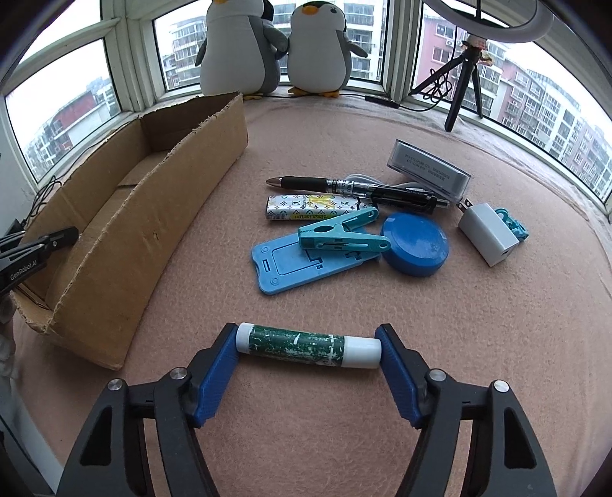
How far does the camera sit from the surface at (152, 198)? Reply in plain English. Roughly 11.0cm from the viewpoint.
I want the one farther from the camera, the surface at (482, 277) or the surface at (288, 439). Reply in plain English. Farther: the surface at (482, 277)
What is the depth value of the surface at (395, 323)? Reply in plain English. Roughly 12.5cm from the viewpoint.
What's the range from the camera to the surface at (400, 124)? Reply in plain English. Roughly 29.6cm.
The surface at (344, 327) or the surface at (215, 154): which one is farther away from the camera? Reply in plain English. The surface at (215, 154) is more distant.
